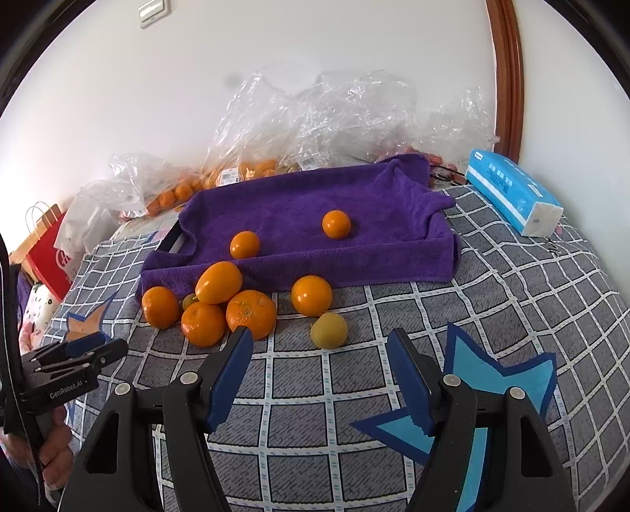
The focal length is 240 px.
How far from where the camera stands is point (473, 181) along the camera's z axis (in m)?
0.314

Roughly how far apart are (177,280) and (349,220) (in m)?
0.193

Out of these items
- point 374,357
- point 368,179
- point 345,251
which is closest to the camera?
point 374,357

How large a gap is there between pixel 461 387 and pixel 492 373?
0.358ft

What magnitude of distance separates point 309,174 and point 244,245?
0.580 feet

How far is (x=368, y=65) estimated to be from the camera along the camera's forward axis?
379 mm

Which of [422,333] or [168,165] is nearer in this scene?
[422,333]

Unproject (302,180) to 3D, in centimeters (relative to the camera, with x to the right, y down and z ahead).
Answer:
(-1.9, -11.7, 36.5)

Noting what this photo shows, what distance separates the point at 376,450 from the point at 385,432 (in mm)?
13

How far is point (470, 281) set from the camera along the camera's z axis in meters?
0.195

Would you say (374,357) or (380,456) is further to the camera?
(374,357)

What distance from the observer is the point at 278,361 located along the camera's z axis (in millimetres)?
169

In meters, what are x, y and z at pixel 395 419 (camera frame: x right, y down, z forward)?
(0.049, 0.101, 0.120)

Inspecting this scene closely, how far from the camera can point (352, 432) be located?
117 mm

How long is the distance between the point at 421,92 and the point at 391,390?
0.552m

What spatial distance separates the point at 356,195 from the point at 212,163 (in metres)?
0.303

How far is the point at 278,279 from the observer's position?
0.215 meters

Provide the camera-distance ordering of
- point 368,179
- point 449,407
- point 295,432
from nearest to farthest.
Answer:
point 449,407, point 295,432, point 368,179

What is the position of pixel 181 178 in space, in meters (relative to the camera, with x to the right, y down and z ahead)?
(-0.292, -0.174, 0.457)

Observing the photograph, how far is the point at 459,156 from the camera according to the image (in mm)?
393

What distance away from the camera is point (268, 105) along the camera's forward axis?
391 millimetres

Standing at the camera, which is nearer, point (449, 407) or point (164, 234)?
point (449, 407)

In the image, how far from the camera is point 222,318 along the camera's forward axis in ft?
0.616
